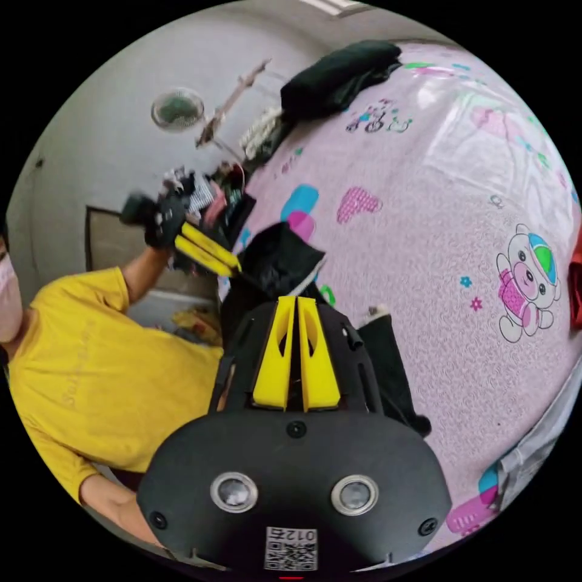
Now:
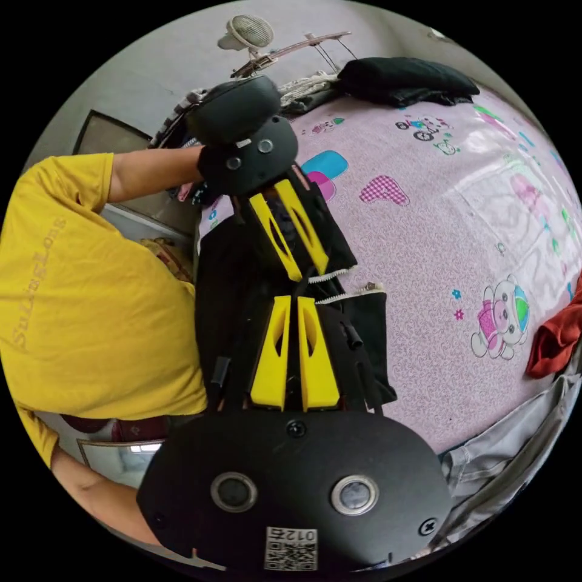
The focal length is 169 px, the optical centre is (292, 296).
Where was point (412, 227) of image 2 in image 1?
[394, 229]
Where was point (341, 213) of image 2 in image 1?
[325, 244]
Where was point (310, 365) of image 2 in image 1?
on the gripper
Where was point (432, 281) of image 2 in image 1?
[434, 278]
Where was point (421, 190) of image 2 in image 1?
[390, 185]
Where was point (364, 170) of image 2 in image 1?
[333, 192]
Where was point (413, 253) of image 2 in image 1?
[403, 256]
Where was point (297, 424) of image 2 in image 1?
on the gripper
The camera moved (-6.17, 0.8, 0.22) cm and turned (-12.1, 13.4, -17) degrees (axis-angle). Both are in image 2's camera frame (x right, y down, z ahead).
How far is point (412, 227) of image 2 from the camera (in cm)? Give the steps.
In image 1: (394, 229)
Lens distortion: too large to triangulate
Estimated depth ≈ 20.7 cm
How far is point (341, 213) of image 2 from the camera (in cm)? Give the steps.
In image 1: (325, 244)
Lens distortion: too large to triangulate
Estimated depth ≈ 27.6 cm
